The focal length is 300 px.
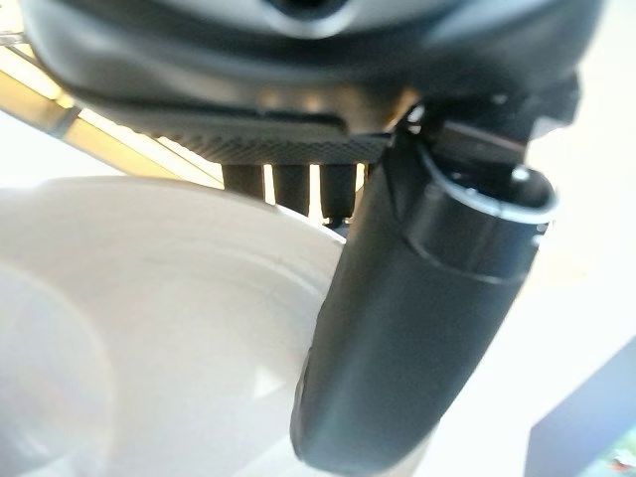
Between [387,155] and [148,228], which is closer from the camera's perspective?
[387,155]

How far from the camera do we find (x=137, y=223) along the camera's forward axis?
0.117 metres

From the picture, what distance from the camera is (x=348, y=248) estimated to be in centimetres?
7.1

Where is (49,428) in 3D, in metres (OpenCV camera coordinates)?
(-0.129, 0.083, 0.141)

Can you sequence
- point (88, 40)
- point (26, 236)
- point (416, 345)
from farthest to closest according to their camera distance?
point (26, 236)
point (416, 345)
point (88, 40)

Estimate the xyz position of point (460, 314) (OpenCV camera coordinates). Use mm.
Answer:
(27, 13, 61)

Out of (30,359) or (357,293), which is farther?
(30,359)

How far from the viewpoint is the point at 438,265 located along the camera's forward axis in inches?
2.22

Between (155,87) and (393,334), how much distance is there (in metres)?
0.062

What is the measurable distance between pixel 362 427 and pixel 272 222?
70 millimetres

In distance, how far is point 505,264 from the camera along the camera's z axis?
0.185ft

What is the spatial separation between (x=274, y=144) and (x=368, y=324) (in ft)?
0.160

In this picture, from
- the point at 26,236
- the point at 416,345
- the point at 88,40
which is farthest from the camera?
the point at 26,236

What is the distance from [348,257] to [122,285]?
117 mm

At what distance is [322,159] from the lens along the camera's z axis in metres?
0.084

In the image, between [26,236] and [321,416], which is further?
[26,236]

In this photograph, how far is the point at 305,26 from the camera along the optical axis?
0.136 ft

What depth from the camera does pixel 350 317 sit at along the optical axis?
0.231 ft

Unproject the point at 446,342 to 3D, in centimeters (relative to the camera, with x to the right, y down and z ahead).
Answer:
(2.6, 2.0, 6.5)

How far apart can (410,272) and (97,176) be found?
10.7cm

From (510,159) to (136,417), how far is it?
0.179 meters

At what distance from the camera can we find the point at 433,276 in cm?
5.8

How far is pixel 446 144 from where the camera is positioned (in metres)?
0.054
